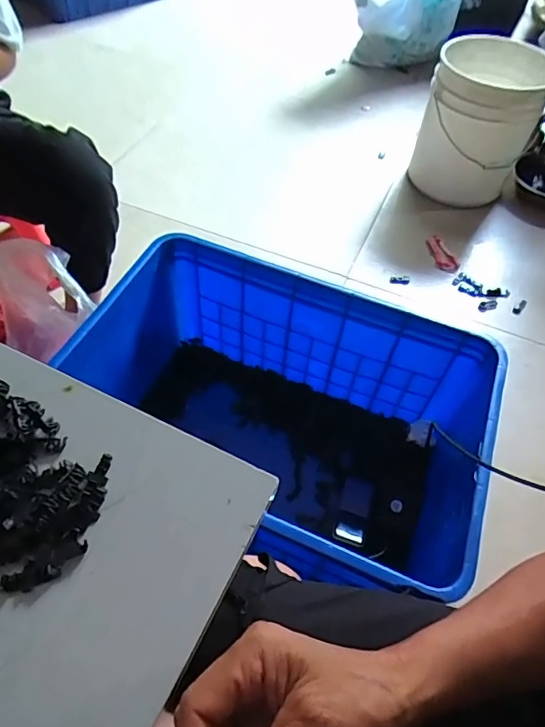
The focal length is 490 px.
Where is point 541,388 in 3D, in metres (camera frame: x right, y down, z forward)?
(0.608, 0.058, 1.117)

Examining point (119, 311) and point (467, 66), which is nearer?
point (119, 311)

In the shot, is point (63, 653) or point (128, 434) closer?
point (63, 653)

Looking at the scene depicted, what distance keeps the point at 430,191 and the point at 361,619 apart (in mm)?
1353

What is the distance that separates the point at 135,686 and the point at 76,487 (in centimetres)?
12.4

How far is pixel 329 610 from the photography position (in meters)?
0.373

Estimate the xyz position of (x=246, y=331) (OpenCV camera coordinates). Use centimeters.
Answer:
(-5.2, -6.4, 98.3)

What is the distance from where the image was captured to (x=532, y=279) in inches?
50.62

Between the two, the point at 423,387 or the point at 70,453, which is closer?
the point at 70,453

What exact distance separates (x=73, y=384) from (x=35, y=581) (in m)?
0.143

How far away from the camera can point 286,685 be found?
0.235m

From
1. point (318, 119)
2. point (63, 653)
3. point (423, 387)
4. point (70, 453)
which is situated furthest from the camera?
point (318, 119)

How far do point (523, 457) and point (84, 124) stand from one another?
210.9 centimetres

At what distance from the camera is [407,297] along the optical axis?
1288 millimetres

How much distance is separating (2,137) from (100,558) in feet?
2.673

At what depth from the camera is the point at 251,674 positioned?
0.235 meters

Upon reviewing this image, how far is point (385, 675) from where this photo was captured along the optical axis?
0.811ft

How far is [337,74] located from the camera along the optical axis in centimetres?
219.3

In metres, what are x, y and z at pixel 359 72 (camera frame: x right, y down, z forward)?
(0.383, -1.289, 2.184)

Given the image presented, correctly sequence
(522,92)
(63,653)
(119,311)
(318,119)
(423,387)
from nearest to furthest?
(63,653) → (119,311) → (423,387) → (522,92) → (318,119)

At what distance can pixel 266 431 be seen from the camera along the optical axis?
0.970 metres

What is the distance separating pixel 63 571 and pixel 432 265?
123.0 cm

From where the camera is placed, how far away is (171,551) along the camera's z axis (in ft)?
1.034
